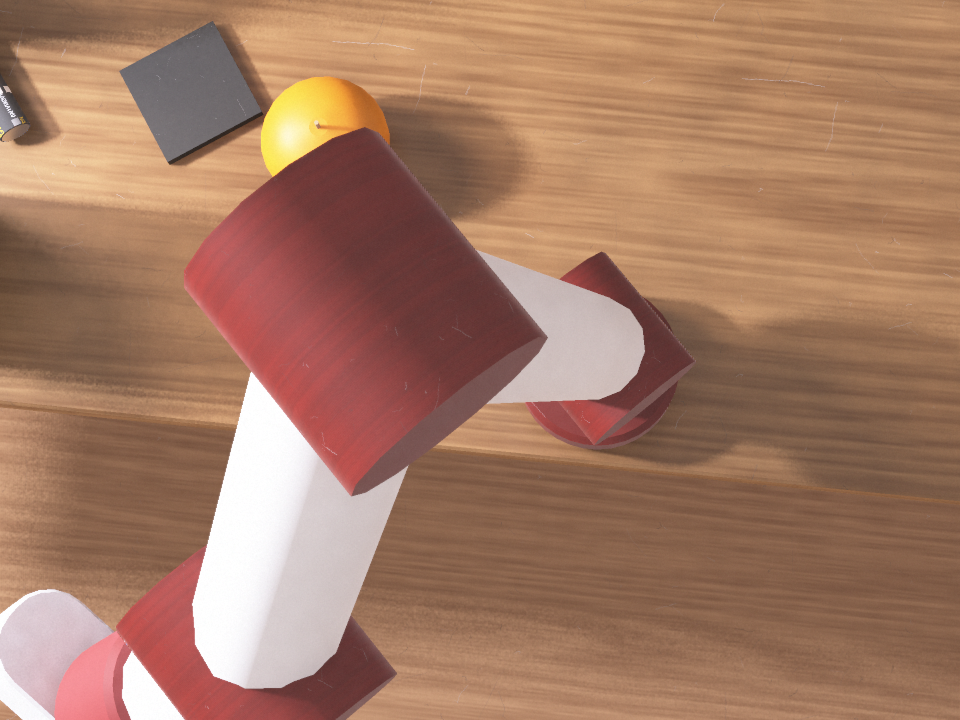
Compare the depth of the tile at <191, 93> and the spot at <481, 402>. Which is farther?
the tile at <191, 93>
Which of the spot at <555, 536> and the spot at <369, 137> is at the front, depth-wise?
the spot at <369, 137>
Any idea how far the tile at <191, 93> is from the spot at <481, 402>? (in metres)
0.7 m
